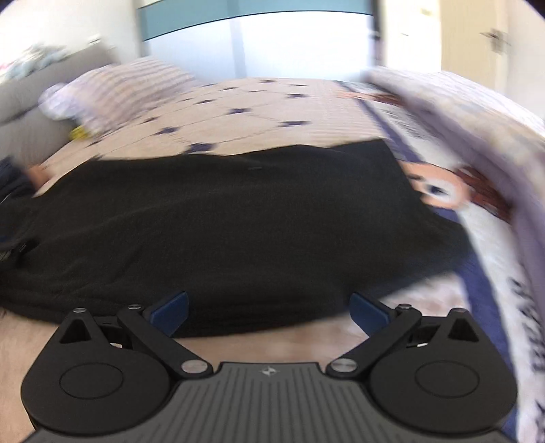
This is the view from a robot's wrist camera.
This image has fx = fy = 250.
**Depth-wise, how much farther is the spot at [247, 135] than the spot at [464, 304]?**
about 0.308 m

**Depth-wise, how much farther is the spot at [259, 24] than the spot at [423, 118]?**
about 0.744 m

**Depth-wise, how much farther is the spot at [360, 64] than the spot at [306, 340]?**
about 1.137 m

**The spot at [464, 304] to the spot at [360, 64], how far?**
about 1.655 m

**i need the depth for the spot at [317, 351]**
about 0.140 m

**How distant is the spot at [317, 351] from the spot at [306, 340]?**
about 0.010 m

**If you stretched a string from the spot at [247, 135] straight to the spot at [423, 118], how long would it be?**
about 0.400 m

